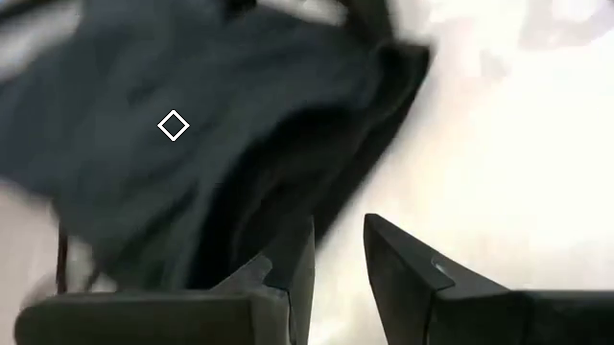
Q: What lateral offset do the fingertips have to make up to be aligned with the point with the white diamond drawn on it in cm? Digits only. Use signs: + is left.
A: 11.7
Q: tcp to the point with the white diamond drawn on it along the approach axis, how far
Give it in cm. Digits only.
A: 14.3
